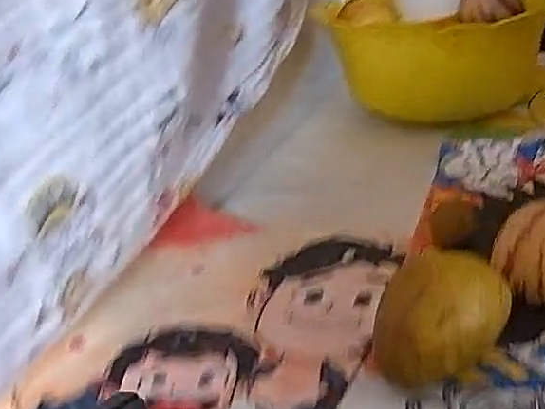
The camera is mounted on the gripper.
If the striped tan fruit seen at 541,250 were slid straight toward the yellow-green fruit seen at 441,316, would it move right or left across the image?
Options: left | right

left

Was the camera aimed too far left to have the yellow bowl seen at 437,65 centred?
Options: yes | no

yes

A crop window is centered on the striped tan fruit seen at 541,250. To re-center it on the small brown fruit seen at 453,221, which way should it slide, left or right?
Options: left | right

left

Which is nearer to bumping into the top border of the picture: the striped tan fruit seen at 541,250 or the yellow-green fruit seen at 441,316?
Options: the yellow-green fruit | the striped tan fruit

the striped tan fruit

